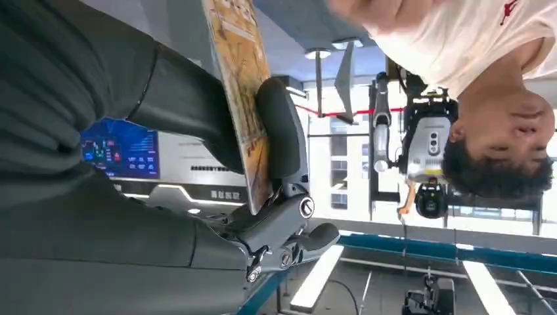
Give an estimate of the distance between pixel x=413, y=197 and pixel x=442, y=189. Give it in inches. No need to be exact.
roughly 6 in
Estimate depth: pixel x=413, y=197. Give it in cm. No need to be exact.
roughly 171 cm
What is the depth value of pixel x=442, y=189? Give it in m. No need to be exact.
roughly 1.66 m
